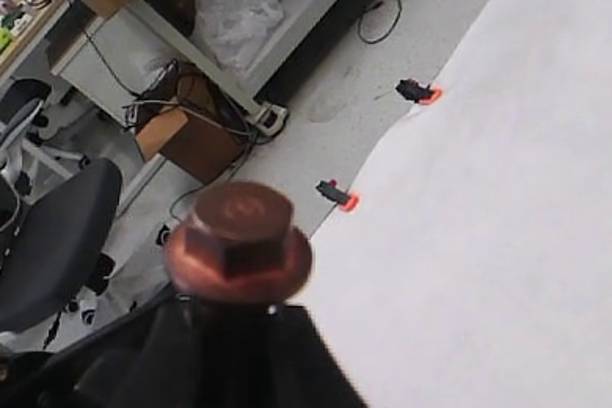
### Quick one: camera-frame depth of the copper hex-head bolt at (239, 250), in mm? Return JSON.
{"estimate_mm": 92}

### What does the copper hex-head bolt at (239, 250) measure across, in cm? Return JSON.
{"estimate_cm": 1.8}

